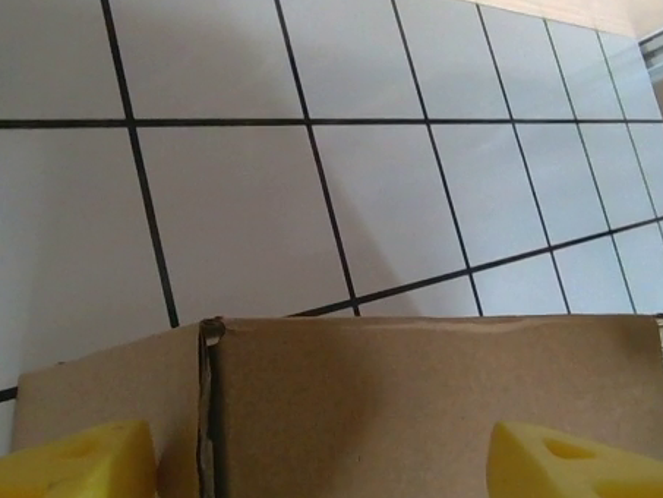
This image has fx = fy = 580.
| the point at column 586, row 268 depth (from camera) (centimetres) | 46.0 |
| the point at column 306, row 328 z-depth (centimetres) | 9.8 |
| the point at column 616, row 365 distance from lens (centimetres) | 15.8 |
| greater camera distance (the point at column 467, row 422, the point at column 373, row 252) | point at column 373, row 252 |
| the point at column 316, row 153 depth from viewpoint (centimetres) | 31.2 |
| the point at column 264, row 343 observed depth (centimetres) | 9.3 |
